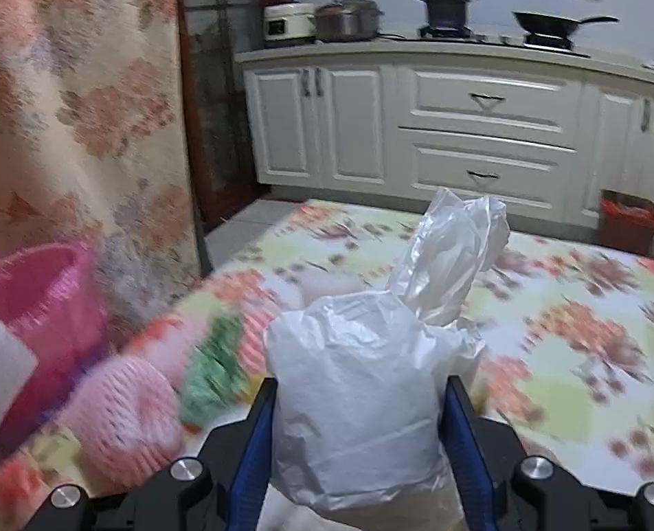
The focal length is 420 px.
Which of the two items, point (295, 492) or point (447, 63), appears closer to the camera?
point (295, 492)

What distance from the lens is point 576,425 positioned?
0.251 m

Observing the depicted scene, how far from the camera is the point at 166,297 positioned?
0.734m

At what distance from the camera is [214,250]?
183.6 centimetres

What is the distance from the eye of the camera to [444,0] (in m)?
1.509

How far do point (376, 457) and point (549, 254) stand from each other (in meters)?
0.434

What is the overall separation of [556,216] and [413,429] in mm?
1705

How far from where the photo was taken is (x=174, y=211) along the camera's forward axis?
73.0 cm

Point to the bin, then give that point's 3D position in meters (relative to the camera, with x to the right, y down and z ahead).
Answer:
(48,328), at (-0.240, 0.050, 0.303)

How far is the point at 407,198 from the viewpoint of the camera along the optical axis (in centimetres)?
182.5

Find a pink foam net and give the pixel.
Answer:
(123, 417)

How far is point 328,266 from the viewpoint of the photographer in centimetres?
47.1

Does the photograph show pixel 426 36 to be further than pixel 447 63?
Yes

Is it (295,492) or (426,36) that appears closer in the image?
(295,492)

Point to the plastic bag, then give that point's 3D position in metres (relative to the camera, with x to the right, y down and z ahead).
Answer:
[364,403], at (0.009, 0.034, 0.101)

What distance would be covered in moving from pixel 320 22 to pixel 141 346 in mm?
1793

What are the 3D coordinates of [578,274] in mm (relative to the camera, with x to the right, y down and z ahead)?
(275, 7, 407)

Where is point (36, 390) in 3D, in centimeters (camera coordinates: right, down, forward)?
(-25.9, 10.5, 29.8)

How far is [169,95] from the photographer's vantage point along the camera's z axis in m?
0.662

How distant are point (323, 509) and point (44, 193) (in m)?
0.547
